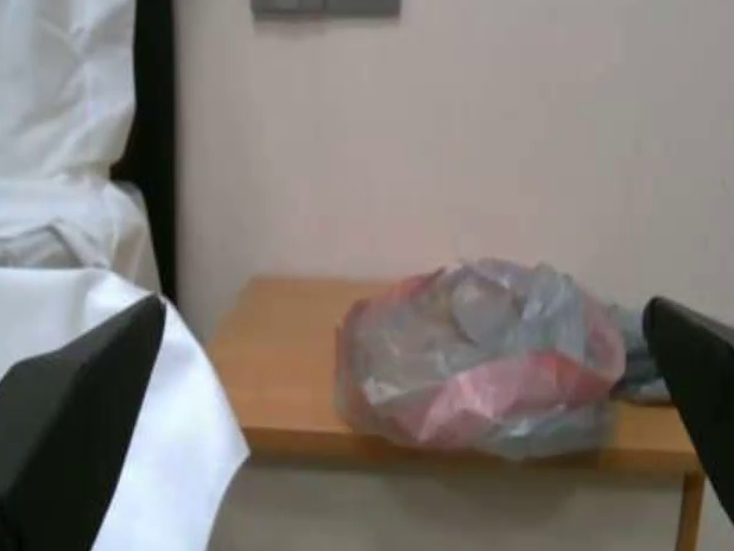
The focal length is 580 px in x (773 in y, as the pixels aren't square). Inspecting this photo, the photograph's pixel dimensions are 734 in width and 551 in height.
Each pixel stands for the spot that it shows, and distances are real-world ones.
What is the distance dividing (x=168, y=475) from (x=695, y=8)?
709 mm

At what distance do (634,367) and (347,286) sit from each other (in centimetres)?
34.0

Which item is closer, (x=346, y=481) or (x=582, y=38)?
(x=346, y=481)

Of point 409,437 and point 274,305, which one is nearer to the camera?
point 409,437

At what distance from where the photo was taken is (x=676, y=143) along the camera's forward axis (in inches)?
26.88

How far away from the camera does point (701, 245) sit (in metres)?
0.702

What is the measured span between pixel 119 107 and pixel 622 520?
1.651ft

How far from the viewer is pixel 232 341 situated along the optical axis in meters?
0.520

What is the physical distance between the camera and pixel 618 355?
357mm

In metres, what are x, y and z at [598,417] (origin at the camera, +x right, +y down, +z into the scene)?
(0.127, 0.059, 0.320)

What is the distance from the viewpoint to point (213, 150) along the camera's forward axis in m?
0.694

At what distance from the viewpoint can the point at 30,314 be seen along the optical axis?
15.5 centimetres

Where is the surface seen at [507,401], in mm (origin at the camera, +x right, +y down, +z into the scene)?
(72, 49, 297)

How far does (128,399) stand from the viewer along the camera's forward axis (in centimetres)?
10.7

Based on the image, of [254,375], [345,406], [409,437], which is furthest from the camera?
[254,375]

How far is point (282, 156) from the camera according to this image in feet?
2.277

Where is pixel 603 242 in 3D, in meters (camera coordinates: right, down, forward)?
(0.284, -0.029, 0.704)

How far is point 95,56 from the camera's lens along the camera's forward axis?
21.01 inches

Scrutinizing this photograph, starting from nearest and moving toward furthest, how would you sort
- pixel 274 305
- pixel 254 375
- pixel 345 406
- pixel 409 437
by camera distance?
pixel 409 437 < pixel 345 406 < pixel 254 375 < pixel 274 305

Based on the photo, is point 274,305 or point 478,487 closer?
point 478,487

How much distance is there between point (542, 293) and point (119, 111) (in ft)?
1.322

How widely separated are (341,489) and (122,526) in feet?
0.864

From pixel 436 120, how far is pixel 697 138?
30.2 cm
